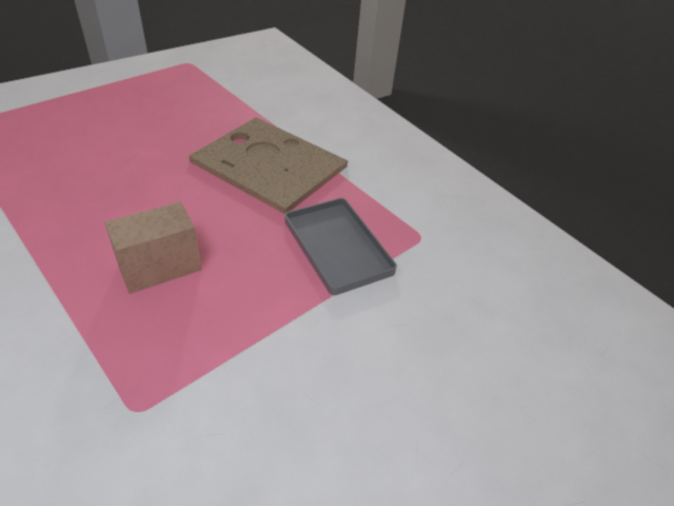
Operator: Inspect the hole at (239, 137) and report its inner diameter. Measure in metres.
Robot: 0.022 m
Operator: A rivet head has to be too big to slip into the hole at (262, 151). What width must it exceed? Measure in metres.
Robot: 0.038 m
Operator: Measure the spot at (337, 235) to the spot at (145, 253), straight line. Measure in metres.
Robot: 0.179 m
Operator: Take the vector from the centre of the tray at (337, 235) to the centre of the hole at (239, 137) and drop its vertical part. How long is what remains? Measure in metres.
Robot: 0.200 m
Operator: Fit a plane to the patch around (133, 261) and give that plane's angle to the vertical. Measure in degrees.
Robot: 0°
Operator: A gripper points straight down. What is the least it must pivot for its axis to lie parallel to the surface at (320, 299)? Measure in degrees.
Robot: 88°
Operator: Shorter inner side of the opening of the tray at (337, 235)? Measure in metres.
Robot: 0.065 m
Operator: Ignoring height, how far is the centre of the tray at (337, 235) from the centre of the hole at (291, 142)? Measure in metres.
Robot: 0.168 m
